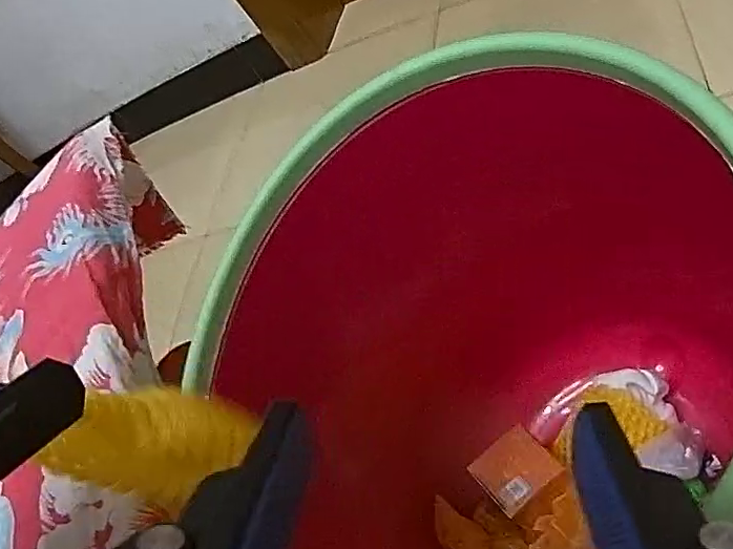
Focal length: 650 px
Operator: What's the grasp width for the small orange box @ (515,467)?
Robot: approx. 1.7 in
